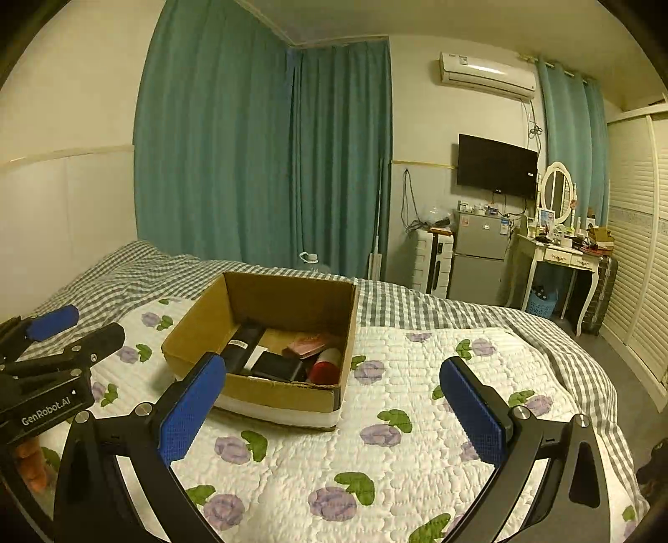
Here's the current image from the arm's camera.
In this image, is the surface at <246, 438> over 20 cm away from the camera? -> Yes.
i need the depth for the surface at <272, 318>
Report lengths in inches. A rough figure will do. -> Its depth is about 17 in.
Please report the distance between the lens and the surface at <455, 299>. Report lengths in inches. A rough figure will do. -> Estimated at 69 in.
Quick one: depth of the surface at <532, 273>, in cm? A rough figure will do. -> The surface at <532, 273> sits about 144 cm away.
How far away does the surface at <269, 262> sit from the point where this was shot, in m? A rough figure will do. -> That's 2.12 m.
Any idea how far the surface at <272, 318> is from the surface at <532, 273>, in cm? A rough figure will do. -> About 183 cm.
